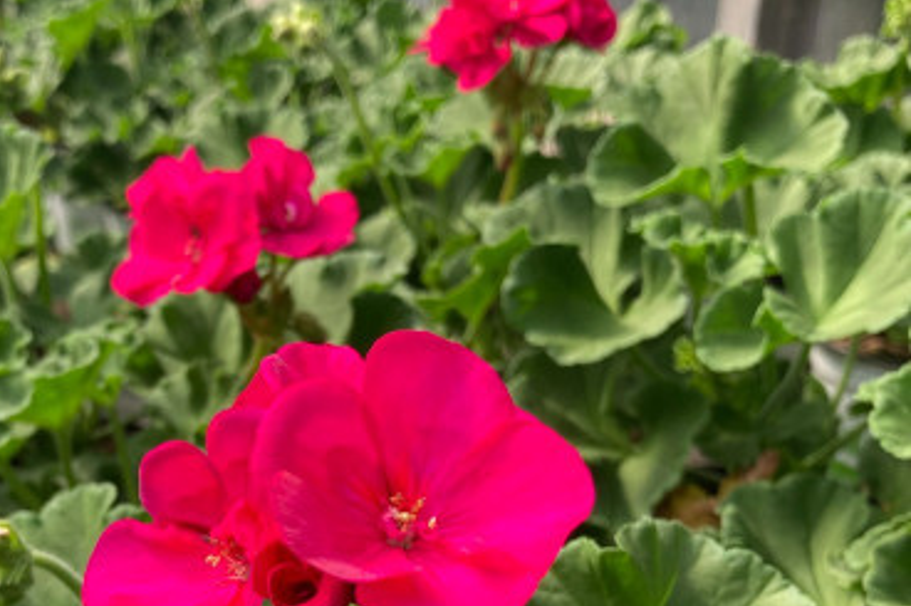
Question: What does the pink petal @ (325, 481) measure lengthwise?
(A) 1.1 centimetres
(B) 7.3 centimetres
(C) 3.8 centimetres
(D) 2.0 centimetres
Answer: C

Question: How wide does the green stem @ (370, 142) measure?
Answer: 0.4 centimetres

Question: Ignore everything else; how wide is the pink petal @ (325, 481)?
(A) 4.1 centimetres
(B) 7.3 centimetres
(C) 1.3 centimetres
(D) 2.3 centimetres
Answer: D

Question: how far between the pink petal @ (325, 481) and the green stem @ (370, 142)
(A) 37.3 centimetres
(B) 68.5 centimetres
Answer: A

